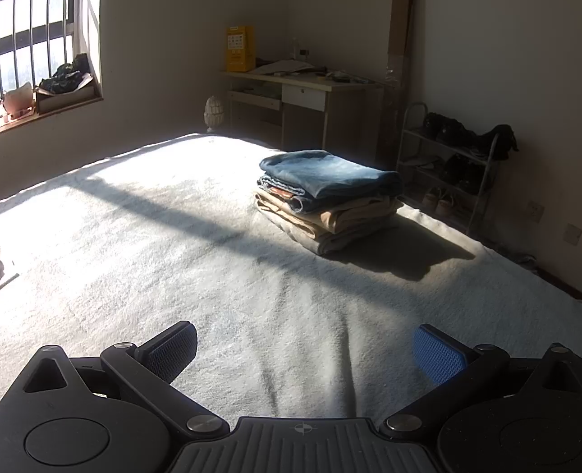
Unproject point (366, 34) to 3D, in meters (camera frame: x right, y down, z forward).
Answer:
(0.380, -1.052, 1.485)

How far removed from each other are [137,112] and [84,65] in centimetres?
58.1

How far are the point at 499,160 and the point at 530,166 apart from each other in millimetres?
186

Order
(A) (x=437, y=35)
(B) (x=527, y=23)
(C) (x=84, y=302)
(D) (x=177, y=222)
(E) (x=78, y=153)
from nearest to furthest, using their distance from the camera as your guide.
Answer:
(C) (x=84, y=302) < (D) (x=177, y=222) < (B) (x=527, y=23) < (A) (x=437, y=35) < (E) (x=78, y=153)

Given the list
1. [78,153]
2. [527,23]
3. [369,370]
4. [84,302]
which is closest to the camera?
[369,370]

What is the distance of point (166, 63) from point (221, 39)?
0.340 m

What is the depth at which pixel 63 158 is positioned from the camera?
1423 millimetres

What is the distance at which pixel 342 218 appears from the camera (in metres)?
0.611

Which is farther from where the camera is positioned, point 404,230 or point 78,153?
point 78,153

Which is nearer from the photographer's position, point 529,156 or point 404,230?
point 404,230

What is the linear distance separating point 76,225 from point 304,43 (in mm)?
1645

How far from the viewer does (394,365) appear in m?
0.426

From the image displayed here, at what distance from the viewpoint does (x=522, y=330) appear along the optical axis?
0.476 meters

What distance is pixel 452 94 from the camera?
1.328 meters

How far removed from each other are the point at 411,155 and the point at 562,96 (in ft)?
2.731

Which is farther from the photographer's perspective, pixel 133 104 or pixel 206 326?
pixel 133 104

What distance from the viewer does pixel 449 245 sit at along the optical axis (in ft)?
2.278

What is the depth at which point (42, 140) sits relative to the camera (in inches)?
51.97

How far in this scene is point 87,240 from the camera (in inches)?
24.70

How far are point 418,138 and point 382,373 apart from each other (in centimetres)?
139.1

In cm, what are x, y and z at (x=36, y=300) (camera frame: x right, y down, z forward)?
(-46.1, 11.0, 46.9)

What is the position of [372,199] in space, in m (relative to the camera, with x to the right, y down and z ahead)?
(0.161, -0.074, 0.653)

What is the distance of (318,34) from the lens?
1.665 meters
